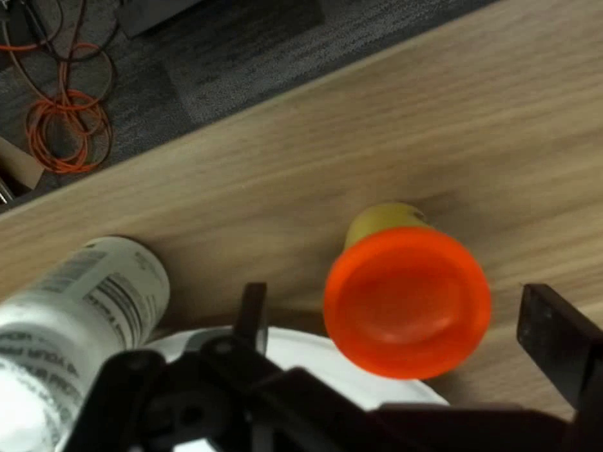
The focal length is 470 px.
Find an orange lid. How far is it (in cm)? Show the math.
Pixel: (408, 290)
Edges: (324, 302), (489, 302)
Size in the image = 489 - 324 = 165 px
True size: about 5.0 cm
Distance = focal length * true size / size in the image = 470 * 5.0 / 165 = 14.2 cm
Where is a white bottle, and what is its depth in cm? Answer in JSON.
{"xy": [10, 385], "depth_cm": 13.2}
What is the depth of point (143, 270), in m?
0.193
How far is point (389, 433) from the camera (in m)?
0.078
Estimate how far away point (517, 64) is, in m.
0.169
